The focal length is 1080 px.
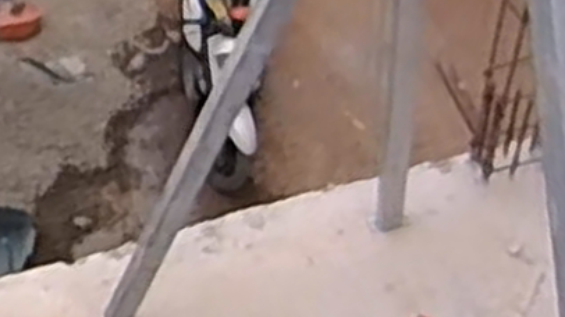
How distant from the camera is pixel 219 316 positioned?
182.8 cm

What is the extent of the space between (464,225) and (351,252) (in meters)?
0.21

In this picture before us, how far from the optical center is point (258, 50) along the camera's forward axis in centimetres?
141.3

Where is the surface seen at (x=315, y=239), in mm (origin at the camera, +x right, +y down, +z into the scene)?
(59, 147, 1946)

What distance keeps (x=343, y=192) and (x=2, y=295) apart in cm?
64.6

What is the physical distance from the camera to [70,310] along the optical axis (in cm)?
186.7

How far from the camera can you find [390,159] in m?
1.78

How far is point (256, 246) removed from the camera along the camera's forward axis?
1.93 meters

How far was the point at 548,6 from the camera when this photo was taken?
3.433ft

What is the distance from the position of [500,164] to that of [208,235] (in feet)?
1.84

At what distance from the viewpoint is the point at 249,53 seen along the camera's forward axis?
55.62 inches

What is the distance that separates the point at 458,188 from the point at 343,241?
9.38 inches

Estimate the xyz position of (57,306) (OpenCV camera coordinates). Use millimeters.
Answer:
(-397, 262, 1873)

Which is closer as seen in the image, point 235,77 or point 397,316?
point 235,77

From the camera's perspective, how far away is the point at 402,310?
1.88 m

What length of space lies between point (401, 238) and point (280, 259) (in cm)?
22.3

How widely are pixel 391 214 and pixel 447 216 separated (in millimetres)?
129

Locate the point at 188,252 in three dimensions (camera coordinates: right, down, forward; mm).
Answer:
(-170, 170, 1938)

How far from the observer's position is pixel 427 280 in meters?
1.91
